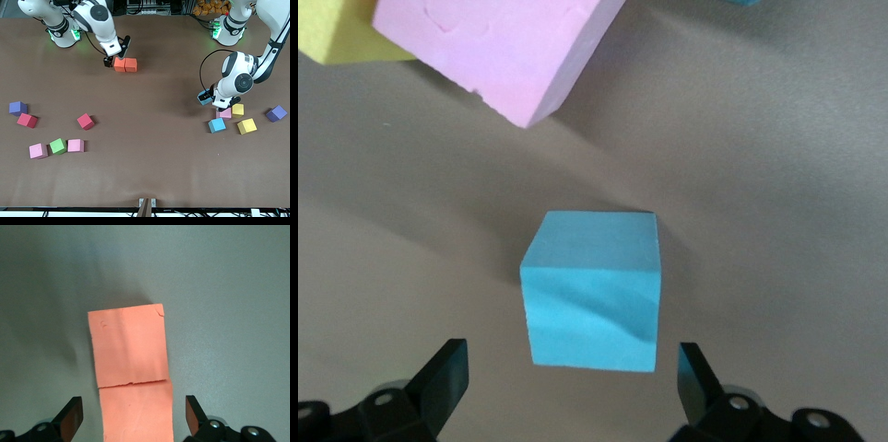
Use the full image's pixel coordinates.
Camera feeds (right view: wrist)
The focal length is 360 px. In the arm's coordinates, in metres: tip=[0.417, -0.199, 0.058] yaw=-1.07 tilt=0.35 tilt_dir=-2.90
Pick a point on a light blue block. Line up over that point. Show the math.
Light blue block: pixel (593, 290)
Spot straight below the gripper: (575, 348)
Error right in the image ≈ 0.009 m
Error up in the image ≈ 0.034 m
Image right, in the arm's axes = (cos(yaw), sin(yaw)) = (cos(-1.07), sin(-1.07)) = (0.480, -0.877)
Image up, in the arm's axes = (-sin(yaw), cos(yaw)) = (0.877, 0.480)
Move = error right × image right + error up × image up = 0.009 × (0.480, -0.877) + 0.034 × (0.877, 0.480) = (0.034, 0.008) m
Target = tip + move = (0.417, -0.199) + (0.034, 0.008) = (0.451, -0.191) m
Distance to move = √(0.034² + 0.008²) = 0.035 m
Lined up before the move (within 0.02 m)? 0.035 ≥ 0.02, so no
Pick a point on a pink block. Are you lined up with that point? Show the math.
Pink block: pixel (496, 51)
Spot straight below the gripper: (575, 348)
Error right in the image ≈ -0.021 m
Error up in the image ≈ 0.128 m
Image right, in the arm's axes = (cos(yaw), sin(yaw)) = (cos(-1.07), sin(-1.07)) = (0.480, -0.877)
Image up, in the arm's axes = (-sin(yaw), cos(yaw)) = (0.877, 0.480)
Move = error right × image right + error up × image up = -0.021 × (0.480, -0.877) + 0.128 × (0.877, 0.480) = (0.102, 0.080) m
Target = tip + move = (0.417, -0.199) + (0.102, 0.080) = (0.519, -0.119) m
Distance to move = √(0.102² + 0.080²) = 0.130 m
Lined up (within 0.02 m)? 0.130 ≥ 0.02, so no
